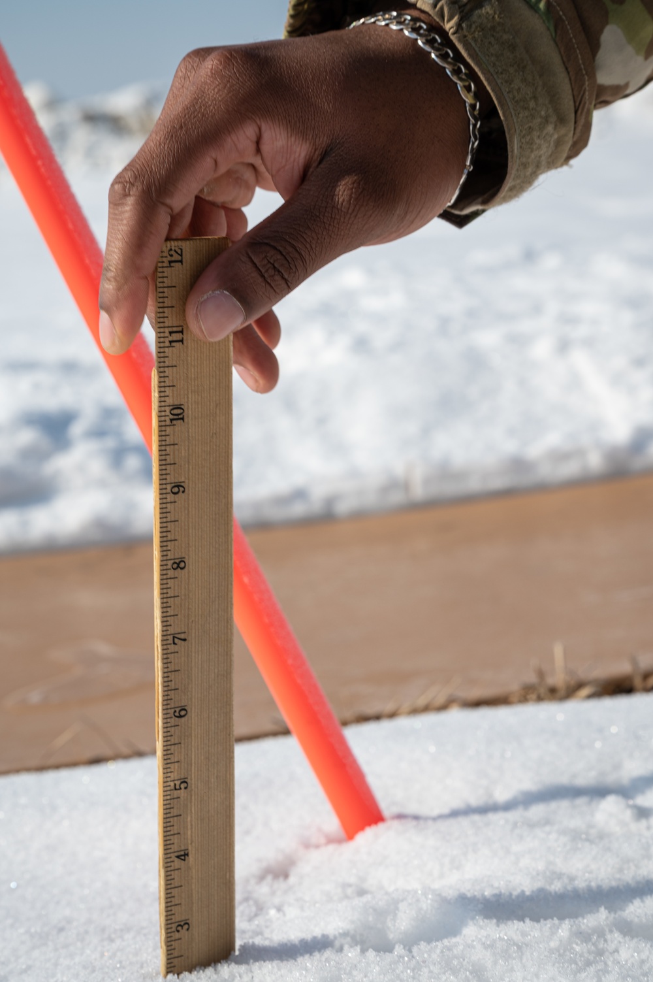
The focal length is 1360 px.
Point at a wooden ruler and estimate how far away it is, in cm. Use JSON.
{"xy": [193, 616], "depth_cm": 44.7}
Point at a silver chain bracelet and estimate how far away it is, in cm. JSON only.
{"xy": [444, 63], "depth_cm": 47.2}
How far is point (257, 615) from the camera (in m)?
0.532
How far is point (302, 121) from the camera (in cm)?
44.2
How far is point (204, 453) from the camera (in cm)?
44.1
